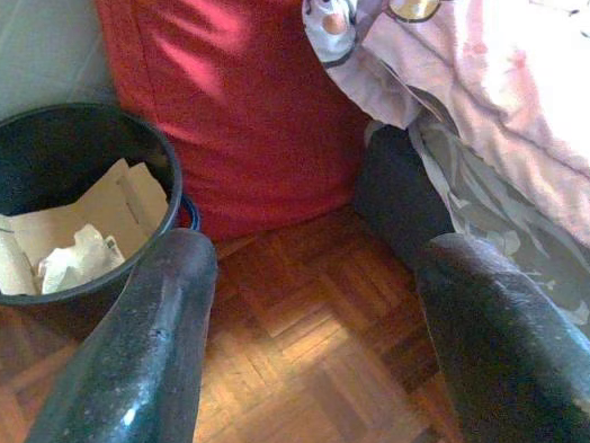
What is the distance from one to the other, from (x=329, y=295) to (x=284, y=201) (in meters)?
0.19

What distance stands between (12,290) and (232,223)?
0.36 metres

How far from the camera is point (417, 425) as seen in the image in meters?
0.71

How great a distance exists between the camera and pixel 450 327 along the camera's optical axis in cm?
8.7

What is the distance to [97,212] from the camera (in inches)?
27.81

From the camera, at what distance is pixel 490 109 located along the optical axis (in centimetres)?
50.0

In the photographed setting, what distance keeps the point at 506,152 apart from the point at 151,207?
18.59 inches

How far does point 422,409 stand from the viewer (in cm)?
72.6

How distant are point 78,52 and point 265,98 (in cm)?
26.6

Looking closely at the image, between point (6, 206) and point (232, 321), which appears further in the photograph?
point (232, 321)

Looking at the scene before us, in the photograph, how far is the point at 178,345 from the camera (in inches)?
2.60

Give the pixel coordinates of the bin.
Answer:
(36, 156)

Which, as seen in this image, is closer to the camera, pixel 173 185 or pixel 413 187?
pixel 173 185

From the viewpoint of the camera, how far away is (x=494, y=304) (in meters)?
0.07

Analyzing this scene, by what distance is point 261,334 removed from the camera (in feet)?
2.52

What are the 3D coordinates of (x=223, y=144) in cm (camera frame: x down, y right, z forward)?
(-11.3, -10.6, 66.8)

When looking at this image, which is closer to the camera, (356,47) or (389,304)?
(356,47)

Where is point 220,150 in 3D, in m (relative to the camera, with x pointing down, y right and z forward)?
(-0.105, -0.112, 0.673)
